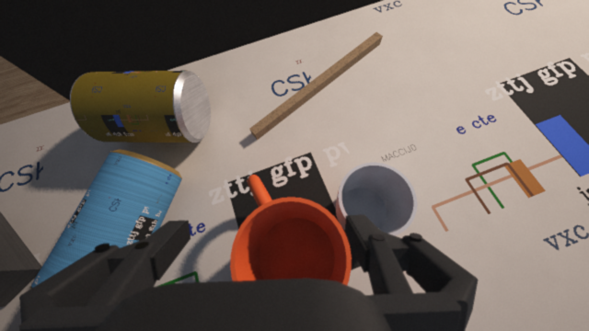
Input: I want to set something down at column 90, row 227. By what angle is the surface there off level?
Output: 11 degrees
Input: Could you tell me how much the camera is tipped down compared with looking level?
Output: 69 degrees
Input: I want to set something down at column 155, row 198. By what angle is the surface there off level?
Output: 71 degrees
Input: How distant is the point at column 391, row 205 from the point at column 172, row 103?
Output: 8.8 inches
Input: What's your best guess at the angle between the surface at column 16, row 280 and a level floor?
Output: 90 degrees
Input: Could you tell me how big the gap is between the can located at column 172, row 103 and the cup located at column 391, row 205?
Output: 6.1 inches
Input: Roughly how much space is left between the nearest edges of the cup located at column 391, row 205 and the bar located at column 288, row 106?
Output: 4.3 inches
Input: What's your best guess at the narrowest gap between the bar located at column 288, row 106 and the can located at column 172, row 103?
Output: 2.0 inches
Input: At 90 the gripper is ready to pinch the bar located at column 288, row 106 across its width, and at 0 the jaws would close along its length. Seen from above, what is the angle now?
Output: 39 degrees
